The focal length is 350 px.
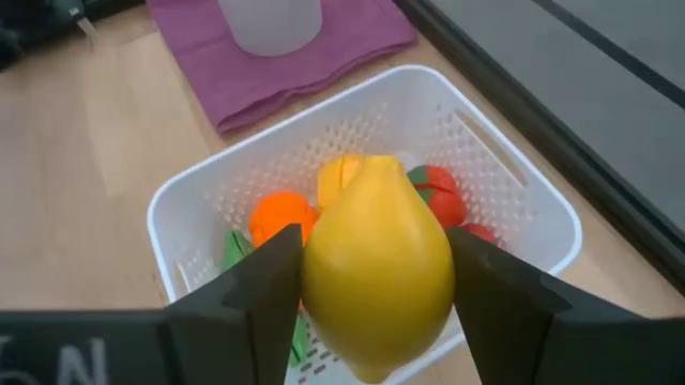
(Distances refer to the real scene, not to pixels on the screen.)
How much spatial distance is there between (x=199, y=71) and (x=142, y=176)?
12.3 cm

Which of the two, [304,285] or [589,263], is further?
[589,263]

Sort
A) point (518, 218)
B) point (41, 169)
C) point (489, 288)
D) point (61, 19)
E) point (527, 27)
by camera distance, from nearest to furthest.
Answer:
point (489, 288) → point (518, 218) → point (41, 169) → point (61, 19) → point (527, 27)

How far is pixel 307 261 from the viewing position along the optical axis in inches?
3.71

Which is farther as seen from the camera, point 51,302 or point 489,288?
point 51,302

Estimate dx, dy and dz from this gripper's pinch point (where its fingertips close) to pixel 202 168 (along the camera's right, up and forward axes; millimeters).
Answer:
(-92, 31, 95)

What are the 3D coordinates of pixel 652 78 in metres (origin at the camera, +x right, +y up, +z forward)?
(1.247, 0.445, 1.372)

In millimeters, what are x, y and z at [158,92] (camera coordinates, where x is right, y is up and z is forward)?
(-187, 100, 353)

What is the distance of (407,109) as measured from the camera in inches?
9.77

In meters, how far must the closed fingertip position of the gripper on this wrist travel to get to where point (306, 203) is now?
0.136

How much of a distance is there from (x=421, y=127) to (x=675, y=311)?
207 millimetres

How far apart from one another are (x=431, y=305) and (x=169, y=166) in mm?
290

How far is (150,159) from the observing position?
31.6 cm

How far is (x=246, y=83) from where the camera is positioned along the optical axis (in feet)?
1.114

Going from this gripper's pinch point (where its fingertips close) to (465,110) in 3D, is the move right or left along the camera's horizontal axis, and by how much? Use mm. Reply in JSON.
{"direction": "right", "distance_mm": 65}

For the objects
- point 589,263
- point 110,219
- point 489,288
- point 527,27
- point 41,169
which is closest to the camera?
point 489,288

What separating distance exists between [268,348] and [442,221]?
7.28 inches

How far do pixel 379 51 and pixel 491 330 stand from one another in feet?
1.033

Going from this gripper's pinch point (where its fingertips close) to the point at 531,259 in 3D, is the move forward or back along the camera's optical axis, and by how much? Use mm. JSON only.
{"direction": "forward", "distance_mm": 87}

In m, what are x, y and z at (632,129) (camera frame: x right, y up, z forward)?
(1.002, 0.206, 1.179)

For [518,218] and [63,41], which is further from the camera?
[63,41]

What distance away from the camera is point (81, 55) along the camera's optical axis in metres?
0.387

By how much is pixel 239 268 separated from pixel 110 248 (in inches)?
10.47

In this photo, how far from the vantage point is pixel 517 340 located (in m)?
0.069

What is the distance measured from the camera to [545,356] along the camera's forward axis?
6.1 centimetres

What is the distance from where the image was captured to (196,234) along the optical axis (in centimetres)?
22.4

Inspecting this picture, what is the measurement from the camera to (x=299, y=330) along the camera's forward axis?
0.214 metres
